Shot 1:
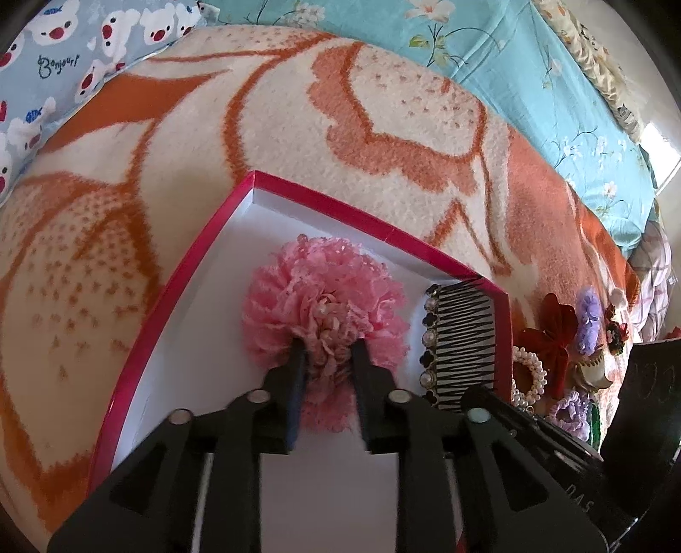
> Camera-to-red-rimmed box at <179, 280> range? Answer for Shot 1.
Approximately 11.2 cm.
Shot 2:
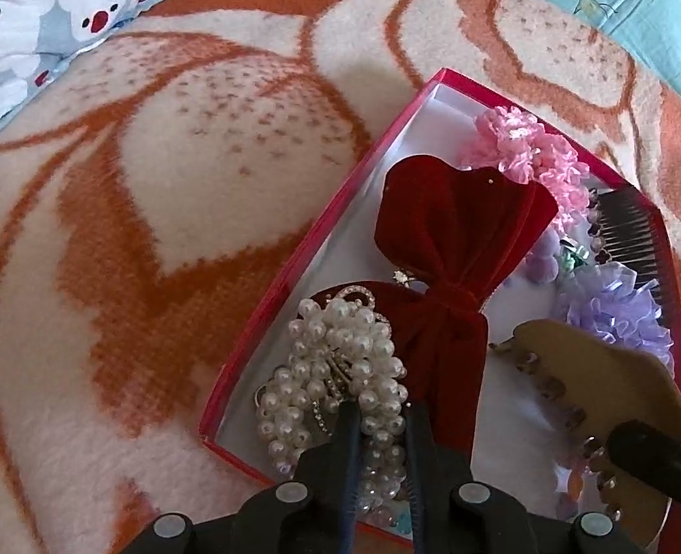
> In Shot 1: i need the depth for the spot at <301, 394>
The spot at <301, 394> sits about 8.6 cm away.
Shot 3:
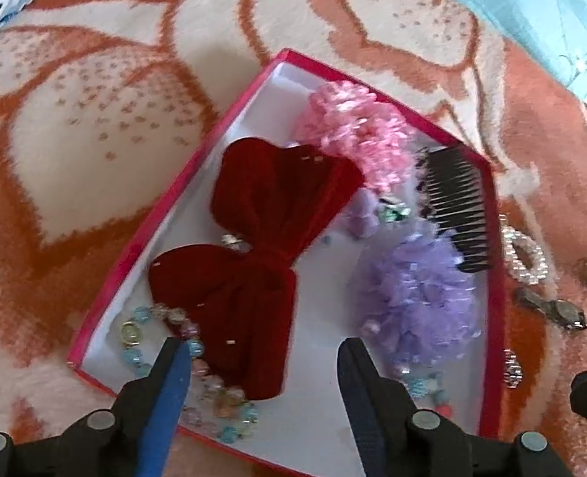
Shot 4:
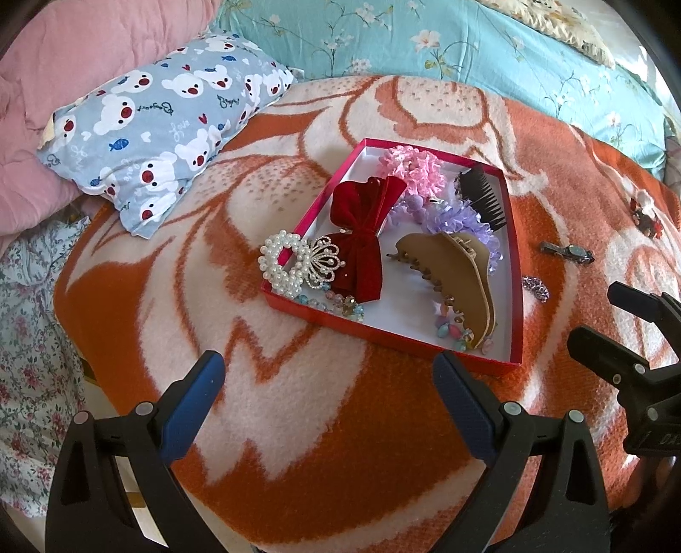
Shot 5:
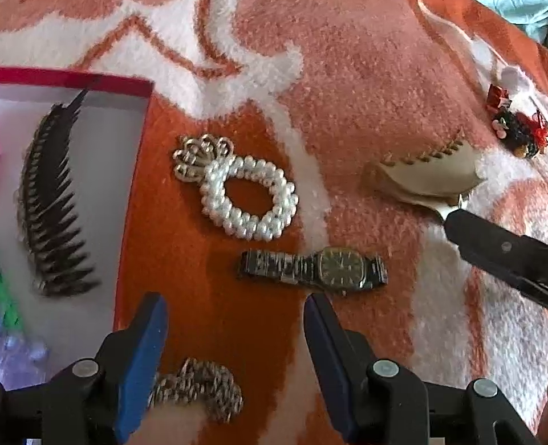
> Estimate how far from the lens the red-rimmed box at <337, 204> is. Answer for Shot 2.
16.0 cm from the camera.
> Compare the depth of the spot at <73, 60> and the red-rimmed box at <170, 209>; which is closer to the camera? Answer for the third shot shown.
Should be the red-rimmed box at <170, 209>.
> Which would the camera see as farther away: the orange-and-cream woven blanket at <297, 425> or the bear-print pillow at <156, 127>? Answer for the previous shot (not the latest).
I'd go with the bear-print pillow.
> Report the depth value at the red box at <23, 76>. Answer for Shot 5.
It's roughly 16.6 cm from the lens.
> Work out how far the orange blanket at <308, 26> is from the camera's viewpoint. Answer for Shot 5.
30.9 cm from the camera.
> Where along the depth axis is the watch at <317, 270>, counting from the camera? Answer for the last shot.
I'd say 19.7 cm.
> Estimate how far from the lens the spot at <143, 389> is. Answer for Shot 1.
Depth: 9.4 cm.
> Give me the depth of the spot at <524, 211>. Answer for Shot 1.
Roughly 29.1 cm from the viewpoint.
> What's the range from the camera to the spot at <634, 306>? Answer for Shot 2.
Around 15.3 cm.
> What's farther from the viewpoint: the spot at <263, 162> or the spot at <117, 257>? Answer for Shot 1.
The spot at <263, 162> sits farther back.
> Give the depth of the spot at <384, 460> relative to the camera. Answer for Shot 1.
The depth is 12.0 cm.
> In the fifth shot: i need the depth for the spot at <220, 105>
Its depth is about 25.6 cm.
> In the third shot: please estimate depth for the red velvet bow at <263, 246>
18.2 cm or so.
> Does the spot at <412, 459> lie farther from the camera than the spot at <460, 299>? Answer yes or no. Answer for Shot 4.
No
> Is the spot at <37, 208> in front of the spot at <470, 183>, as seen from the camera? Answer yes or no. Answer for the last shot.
Yes
